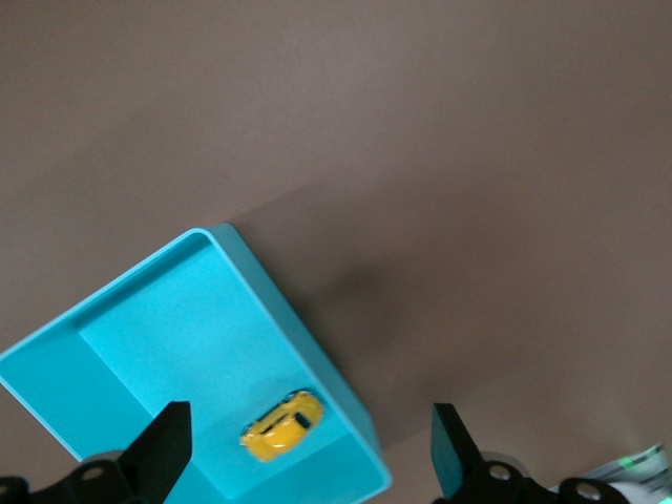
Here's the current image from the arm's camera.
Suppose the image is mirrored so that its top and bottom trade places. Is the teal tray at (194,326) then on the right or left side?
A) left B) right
A)
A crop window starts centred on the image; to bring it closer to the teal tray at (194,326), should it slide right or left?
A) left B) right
A)
